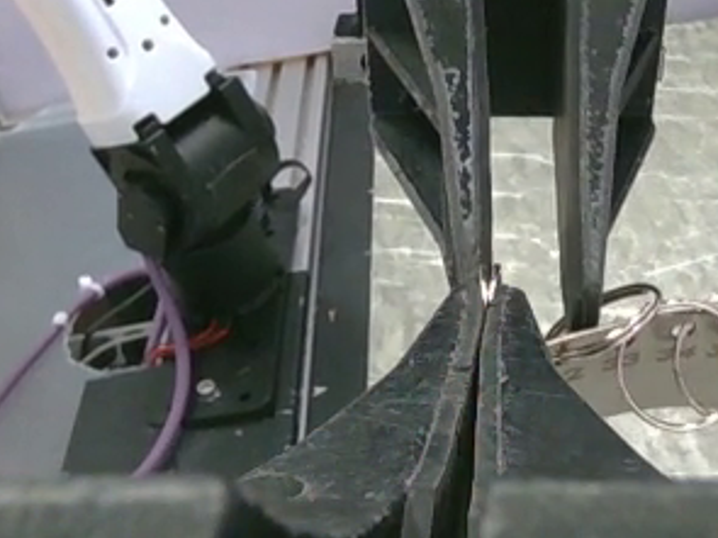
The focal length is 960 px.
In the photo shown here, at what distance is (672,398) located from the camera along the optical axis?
16.2 centimetres

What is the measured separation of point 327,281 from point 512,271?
0.393 feet

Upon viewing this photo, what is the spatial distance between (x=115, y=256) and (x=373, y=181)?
18.2 cm

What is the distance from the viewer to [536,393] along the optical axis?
98 millimetres

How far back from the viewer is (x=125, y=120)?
1.647 feet

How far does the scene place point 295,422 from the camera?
1.791 ft

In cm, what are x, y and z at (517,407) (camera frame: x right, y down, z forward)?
(1.6, 1.4, 9.4)

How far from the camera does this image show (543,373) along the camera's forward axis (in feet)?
0.34

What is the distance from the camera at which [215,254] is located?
22.42 inches

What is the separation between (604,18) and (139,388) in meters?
0.46

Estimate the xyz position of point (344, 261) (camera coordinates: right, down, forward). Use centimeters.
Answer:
(-0.8, -0.5, 63.7)

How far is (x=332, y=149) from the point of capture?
73.8 centimetres

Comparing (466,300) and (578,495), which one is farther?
(466,300)

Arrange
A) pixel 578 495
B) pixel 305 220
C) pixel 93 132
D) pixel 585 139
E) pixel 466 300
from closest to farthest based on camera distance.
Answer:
pixel 578 495, pixel 466 300, pixel 585 139, pixel 93 132, pixel 305 220

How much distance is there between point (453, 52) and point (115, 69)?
0.36m

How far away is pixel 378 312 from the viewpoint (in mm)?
593

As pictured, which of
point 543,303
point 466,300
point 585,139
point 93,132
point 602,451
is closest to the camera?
point 602,451

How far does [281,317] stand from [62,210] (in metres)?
0.24

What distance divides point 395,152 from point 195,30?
2.185 ft

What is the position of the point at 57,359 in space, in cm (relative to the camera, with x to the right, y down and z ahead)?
(-17.9, 5.3, 62.2)

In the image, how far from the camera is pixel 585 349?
0.517 ft

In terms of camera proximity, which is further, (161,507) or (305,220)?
(305,220)

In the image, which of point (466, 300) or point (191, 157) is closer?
point (466, 300)
